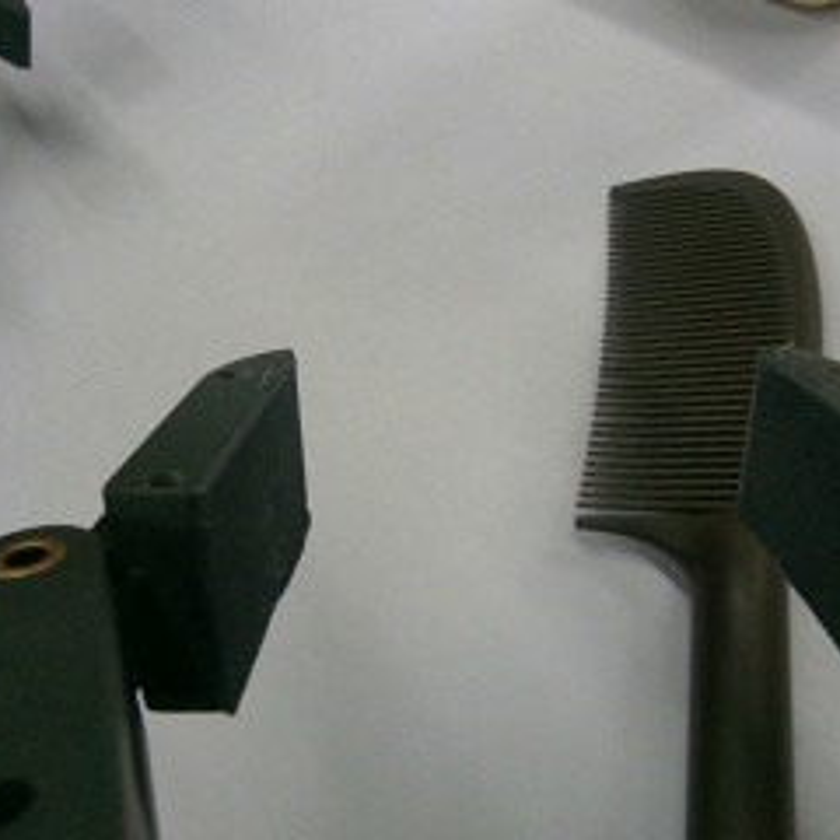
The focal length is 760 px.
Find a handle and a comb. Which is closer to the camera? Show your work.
Handle: at (736, 666), depth ~ 14.3 cm
Comb: at (712, 278), depth ~ 19.1 cm
Compare the depths: 14.3 < 19.1
Answer: handle
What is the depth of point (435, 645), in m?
0.173
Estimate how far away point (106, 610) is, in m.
0.064
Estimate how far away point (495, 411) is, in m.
0.197
